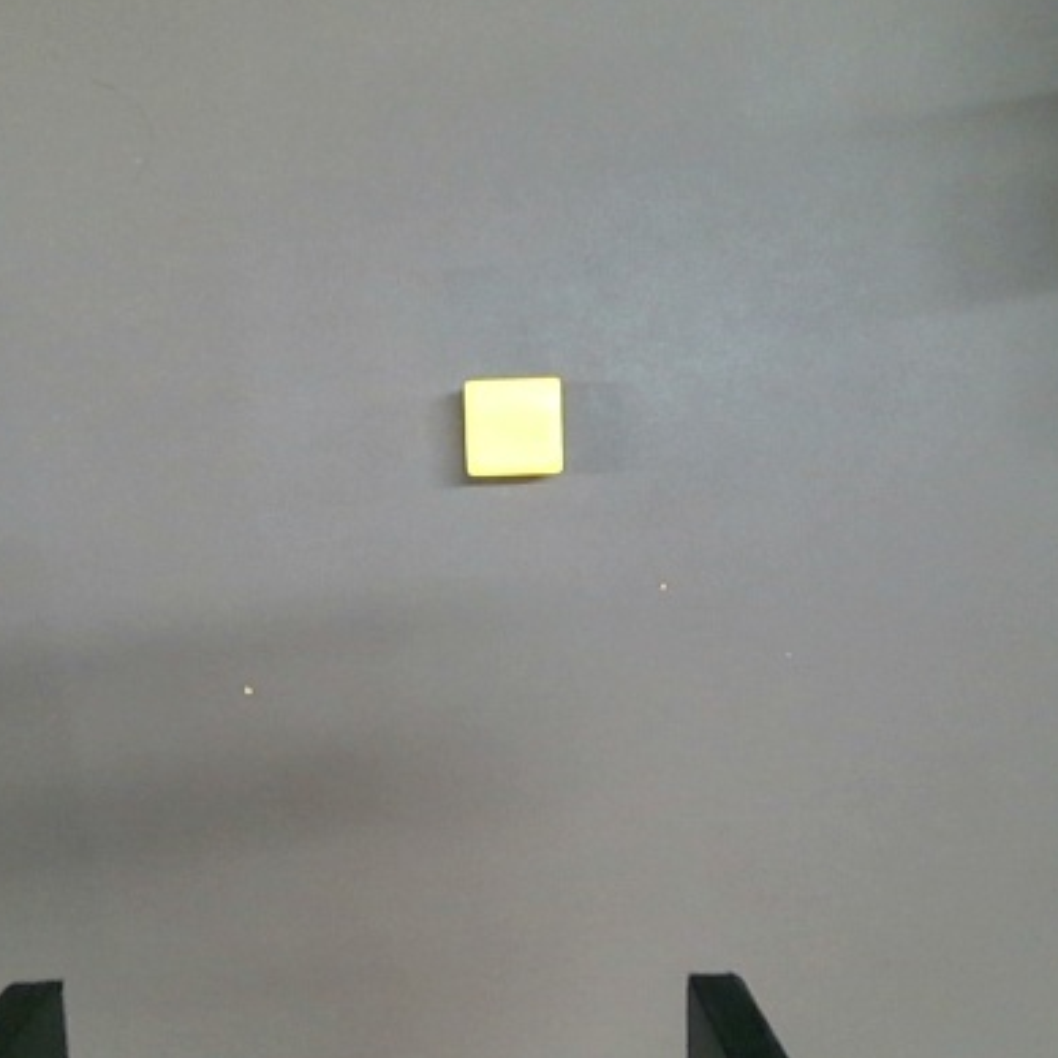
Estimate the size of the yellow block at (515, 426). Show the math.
Real size ≈ 4.9 cm
Edge pixels: (467, 429), (562, 425)
Size in the image = sqrt((562 - 467)^2 + (429 - 425)^2) = 95 px
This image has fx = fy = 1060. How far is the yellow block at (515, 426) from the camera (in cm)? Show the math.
Depth = focal length * real size / size in the image = 1060 * 4.9 / 95 = 54.7 cm
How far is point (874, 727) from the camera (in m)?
0.606
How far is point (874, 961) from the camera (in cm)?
62.6
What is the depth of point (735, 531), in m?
0.593
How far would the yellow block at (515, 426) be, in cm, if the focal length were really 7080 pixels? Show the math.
Depth = focal length * real size / size in the image = 7080 * 4.9 / 95 = 365.2 cm
